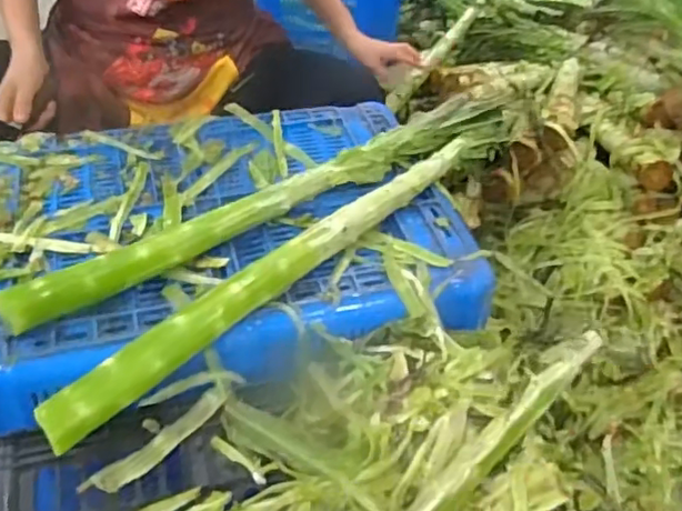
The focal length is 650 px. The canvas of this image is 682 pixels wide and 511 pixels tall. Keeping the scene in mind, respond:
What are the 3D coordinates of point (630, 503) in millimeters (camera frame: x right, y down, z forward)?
(399, 342, 895)

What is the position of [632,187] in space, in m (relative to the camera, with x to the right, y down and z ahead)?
(0.469, -0.110, 1.045)

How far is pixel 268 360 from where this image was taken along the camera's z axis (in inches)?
25.46

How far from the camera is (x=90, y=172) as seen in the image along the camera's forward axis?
31.37 inches

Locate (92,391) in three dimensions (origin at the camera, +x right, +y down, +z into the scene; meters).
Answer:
(-0.207, 0.114, 0.542)

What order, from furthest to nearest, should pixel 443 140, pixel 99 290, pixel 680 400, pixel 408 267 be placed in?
pixel 680 400 → pixel 443 140 → pixel 408 267 → pixel 99 290

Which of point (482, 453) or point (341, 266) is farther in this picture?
point (341, 266)

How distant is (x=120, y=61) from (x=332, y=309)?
597mm

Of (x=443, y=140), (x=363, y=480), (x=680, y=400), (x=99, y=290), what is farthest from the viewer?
(x=680, y=400)

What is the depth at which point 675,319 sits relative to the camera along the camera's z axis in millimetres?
1063

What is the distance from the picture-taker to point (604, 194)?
1049 mm

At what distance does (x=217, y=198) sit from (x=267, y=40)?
428 millimetres

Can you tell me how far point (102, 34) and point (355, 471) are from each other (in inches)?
31.22

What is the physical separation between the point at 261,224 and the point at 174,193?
4.58 inches

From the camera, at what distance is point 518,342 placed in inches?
38.09

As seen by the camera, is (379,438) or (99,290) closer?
(379,438)

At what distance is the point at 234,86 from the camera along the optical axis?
3.515ft

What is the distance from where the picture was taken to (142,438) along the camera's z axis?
58.8 centimetres

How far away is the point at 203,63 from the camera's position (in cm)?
105.7

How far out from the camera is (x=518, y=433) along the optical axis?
584 mm

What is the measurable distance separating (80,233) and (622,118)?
2.886ft

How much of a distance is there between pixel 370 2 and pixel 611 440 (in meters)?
1.068

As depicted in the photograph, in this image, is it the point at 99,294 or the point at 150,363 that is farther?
the point at 99,294
